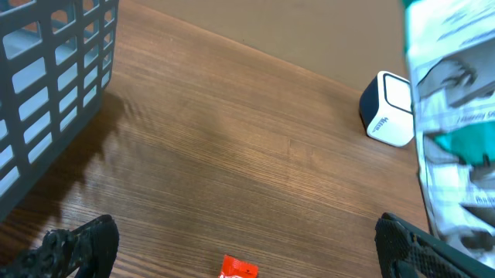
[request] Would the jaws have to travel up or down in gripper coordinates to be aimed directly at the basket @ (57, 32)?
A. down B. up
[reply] B
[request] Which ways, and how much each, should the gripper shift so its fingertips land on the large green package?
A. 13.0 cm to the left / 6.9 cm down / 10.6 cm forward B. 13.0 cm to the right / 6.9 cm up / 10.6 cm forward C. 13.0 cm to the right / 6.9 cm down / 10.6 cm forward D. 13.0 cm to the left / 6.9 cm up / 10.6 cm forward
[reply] B
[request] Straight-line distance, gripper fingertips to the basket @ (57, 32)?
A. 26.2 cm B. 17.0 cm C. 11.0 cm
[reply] B
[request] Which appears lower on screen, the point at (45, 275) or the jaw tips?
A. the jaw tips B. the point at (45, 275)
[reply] B
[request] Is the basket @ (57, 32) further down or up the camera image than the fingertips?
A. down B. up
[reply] B
